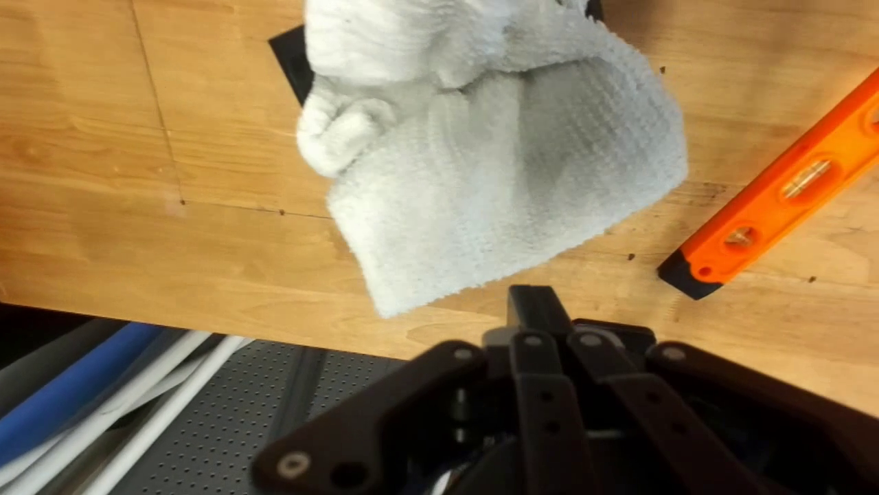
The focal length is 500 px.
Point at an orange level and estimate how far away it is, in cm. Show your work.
Location: (831, 155)
Edge pixels: (765, 168), (808, 216)
Span in the image = √((808 - 765)² + (216 - 168)²) = 64 px
True span ≈ 4.5 cm
Distance = focal length · true span / span in the image = 500 · 4.5 / 64 = 35.2 cm
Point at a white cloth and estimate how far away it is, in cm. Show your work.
Location: (492, 122)
Edge pixels: (315, 170), (641, 55)
Span in the image = √((641 - 315)² + (170 - 55)²) = 346 px
True span ≈ 14.1 cm
Distance = focal length · true span / span in the image = 500 · 14.1 / 346 = 20.4 cm
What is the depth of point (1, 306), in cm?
58.2
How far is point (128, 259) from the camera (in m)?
0.468
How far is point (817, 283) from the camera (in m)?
0.392
